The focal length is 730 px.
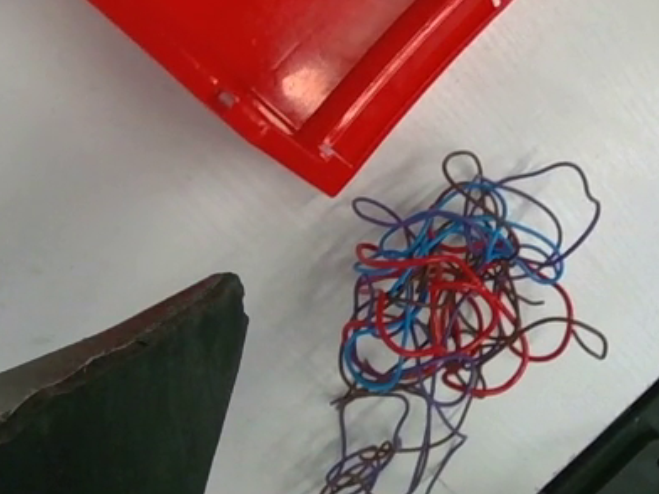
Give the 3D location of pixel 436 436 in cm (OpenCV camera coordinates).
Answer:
(5.3, 9.2, 36.0)

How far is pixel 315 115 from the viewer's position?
300 millimetres

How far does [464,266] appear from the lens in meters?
0.288

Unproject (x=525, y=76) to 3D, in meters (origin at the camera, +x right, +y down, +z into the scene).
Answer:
(0.090, -0.079, 0.324)

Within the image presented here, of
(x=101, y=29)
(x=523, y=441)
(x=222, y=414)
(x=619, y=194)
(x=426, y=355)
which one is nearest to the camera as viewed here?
(x=222, y=414)

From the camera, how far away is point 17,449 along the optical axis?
84 millimetres

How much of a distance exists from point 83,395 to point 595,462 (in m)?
0.337

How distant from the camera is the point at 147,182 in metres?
0.326

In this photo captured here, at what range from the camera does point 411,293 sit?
293mm

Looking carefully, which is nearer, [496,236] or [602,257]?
[496,236]

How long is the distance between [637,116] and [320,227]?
16.1cm

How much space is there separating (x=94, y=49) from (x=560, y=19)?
0.201 metres

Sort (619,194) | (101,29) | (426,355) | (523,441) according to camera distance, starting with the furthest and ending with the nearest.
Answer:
(523,441) > (619,194) > (101,29) > (426,355)

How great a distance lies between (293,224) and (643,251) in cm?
17.2

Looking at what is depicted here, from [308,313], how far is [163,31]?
0.491 ft

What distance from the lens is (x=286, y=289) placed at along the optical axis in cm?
34.0

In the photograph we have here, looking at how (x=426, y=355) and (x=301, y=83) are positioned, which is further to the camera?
(x=301, y=83)

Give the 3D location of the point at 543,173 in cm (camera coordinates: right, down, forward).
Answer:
(10.2, -3.5, 33.5)

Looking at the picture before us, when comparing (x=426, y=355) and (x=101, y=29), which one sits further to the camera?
(x=101, y=29)

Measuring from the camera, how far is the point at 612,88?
1.075ft

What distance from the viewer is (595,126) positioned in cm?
33.1

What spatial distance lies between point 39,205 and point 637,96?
27.0 cm

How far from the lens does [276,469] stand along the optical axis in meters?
0.359
